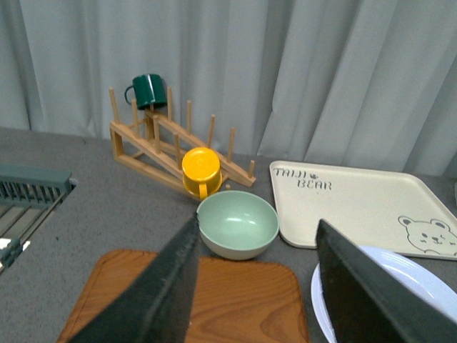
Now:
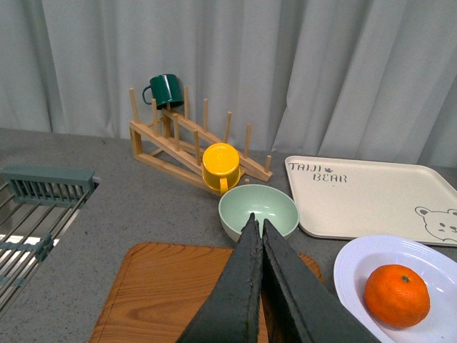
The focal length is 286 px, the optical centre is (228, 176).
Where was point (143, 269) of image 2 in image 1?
[113, 279]
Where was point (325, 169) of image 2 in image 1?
[311, 175]
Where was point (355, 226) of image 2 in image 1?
hidden
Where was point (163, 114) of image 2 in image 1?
[146, 115]
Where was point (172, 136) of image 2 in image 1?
[154, 138]
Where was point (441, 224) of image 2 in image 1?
[423, 235]
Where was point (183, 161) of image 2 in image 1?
[164, 164]
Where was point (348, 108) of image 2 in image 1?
[335, 114]
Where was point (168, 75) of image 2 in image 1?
[152, 75]
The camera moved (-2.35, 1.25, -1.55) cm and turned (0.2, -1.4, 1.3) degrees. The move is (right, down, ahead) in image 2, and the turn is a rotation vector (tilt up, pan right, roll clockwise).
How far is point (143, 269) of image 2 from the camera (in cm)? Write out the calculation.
Same point in image 1: (113, 279)
Lens distortion: small
With the camera's turn undone = (113, 279) rotated by (-0.2, 1.4, -1.3) degrees = (123, 282)
Shift in x = 123 - 143 = -20 px
Pixels from centre = 123 - 228 = -105 px
Depth = (focal length * move right - pixels from centre * move ahead) / shift = (286 * (-2.35) - (-105) * (-1.55)) / (-20) = (-672.1 - 162.75) / (-20) = -834.85 / (-20) = 41.7 cm
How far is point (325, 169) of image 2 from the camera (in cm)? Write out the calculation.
Same point in image 1: (311, 175)
Lens distortion: small
With the camera's turn undone = (311, 175) rotated by (-0.2, 1.4, -1.3) degrees = (319, 174)
Shift in x = 319 - 325 = -6 px, too small to triangulate
Estimated depth: about 71.0 cm
